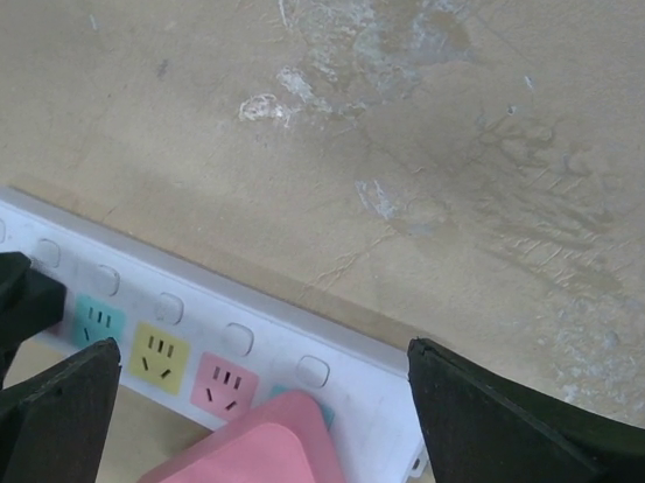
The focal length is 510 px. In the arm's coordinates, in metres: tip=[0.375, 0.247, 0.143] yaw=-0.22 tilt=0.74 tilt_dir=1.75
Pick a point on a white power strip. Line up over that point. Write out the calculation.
White power strip: at (222, 347)
Spot straight below the gripper: (348, 278)
Offset right in the picture: about -0.061 m
Offset up in the picture: about -0.035 m
Picture right, in the arm's axes = (cos(yaw), sin(yaw)) = (cos(-0.22), sin(-0.22)) = (0.976, -0.218)
Picture up, in the arm's axes = (-sin(yaw), cos(yaw)) = (0.218, 0.976)
Move = offset right * picture right + offset up * picture up = -0.061 * (0.976, -0.218) + (-0.035) * (0.218, 0.976) = (-0.067, -0.021) m
Goal = tip + move = (0.375, 0.247) + (-0.067, -0.021) = (0.308, 0.226) m
Length of the move = sqrt((-0.067)^2 + (-0.021)^2) = 0.070 m
Lined up already (within 0.02 m)? 0.070 >= 0.02, so no
